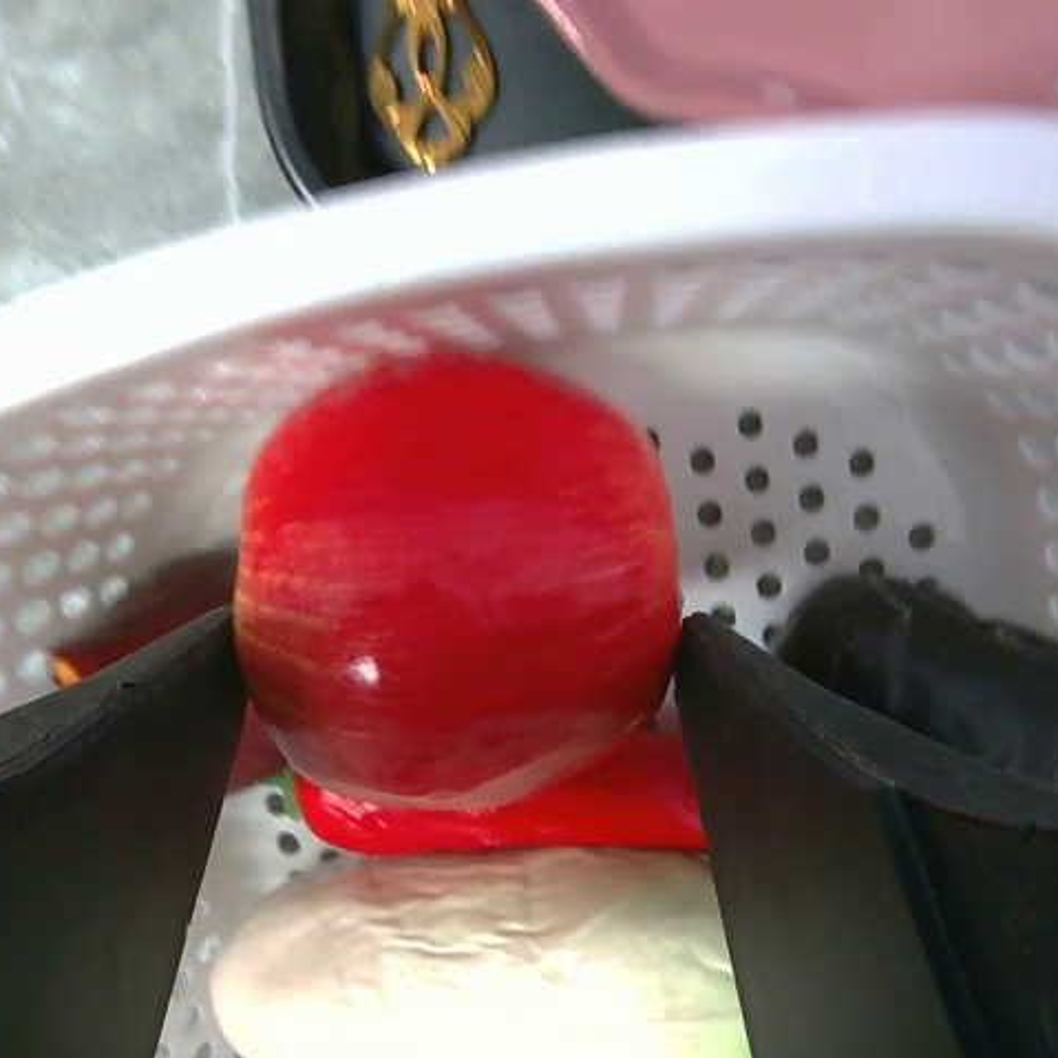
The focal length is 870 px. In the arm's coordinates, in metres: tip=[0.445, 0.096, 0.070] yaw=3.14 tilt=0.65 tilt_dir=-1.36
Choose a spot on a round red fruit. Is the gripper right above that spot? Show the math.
Round red fruit: pixel (460, 575)
Where the gripper would land: (455, 633)
Gap right in the picture ~ 0.006 m
Gap up in the picture ~ 0.019 m
Picture right, in the arm's axes = (cos(yaw), sin(yaw)) = (cos(3.14), sin(3.14)) = (-1.000, 0.002)
Picture up, in the arm's axes = (-sin(yaw), cos(yaw)) = (-0.002, -1.000)
Move = gap right * picture right + gap up * picture up = 0.006 * (-1.000, 0.002) + 0.019 * (-0.002, -1.000) = (-0.006, -0.019) m
New position = tip + move = (0.445, 0.096) + (-0.006, -0.019) = (0.439, 0.077) m
Distance to move = sqrt((-0.006)**2 + (-0.019)**2) = 0.01992 m
Lined up (within 0.02 m)? 0.01992 < 0.02, so yes
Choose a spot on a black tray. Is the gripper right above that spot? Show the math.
Black tray: pixel (316, 111)
Where the gripper would land: (455, 633)
Gap right in the picture ~ -0.033 m
Gap up in the picture ~ 0.091 m
Picture right, in the arm's axes = (cos(yaw), sin(yaw)) = (cos(3.14), sin(3.14)) = (-1.000, 0.002)
Picture up, in the arm's axes = (-sin(yaw), cos(yaw)) = (-0.002, -1.000)
Move = gap right * picture right + gap up * picture up = -0.033 * (-1.000, 0.002) + 0.091 * (-0.002, -1.000) = (0.033, -0.091) m
New position = tip + move = (0.445, 0.096) + (0.033, -0.091) = (0.478, 0.005) m
Distance to move = sqrt(0.033**2 + (-0.091)**2) = 0.097 m
Lined up (within 0.02 m)? 0.097 >= 0.02, so no
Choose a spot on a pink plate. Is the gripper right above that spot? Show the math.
Pink plate: pixel (869, 45)
Where the gripper would land: (455, 633)
Gap right in the picture ~ 0.067 m
Gap up in the picture ~ 0.098 m
Picture right, in the arm's axes = (cos(yaw), sin(yaw)) = (cos(3.14), sin(3.14)) = (-1.000, 0.002)
Picture up, in the arm's axes = (-sin(yaw), cos(yaw)) = (-0.002, -1.000)
Move = gap right * picture right + gap up * picture up = 0.067 * (-1.000, 0.002) + 0.098 * (-0.002, -1.000) = (-0.067, -0.098) m
New position = tip + move = (0.445, 0.096) + (-0.067, -0.098) = (0.378, -0.002) m
Distance to move = sqrt((-0.067)**2 + (-0.098)**2) = 0.119 m
Lined up (within 0.02 m)? 0.119 >= 0.02, so no
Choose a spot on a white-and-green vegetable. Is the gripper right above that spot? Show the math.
White-and-green vegetable: pixel (471, 972)
Where the gripper would land: (455, 633)
Gap right in the picture ~ 0.002 m
Gap up in the picture ~ -0.069 m
Picture right, in the arm's axes = (cos(yaw), sin(yaw)) = (cos(3.14), sin(3.14)) = (-1.000, 0.002)
Picture up, in the arm's axes = (-sin(yaw), cos(yaw)) = (-0.002, -1.000)
Move = gap right * picture right + gap up * picture up = 0.002 * (-1.000, 0.002) + (-0.069) * (-0.002, -1.000) = (-0.002, 0.069) m
New position = tip + move = (0.445, 0.096) + (-0.002, 0.069) = (0.443, 0.165) m
Distance to move = sqrt((-0.002)**2 + 0.069**2) = 0.069 m
Lined up (within 0.02 m)? 0.069 >= 0.02, so no
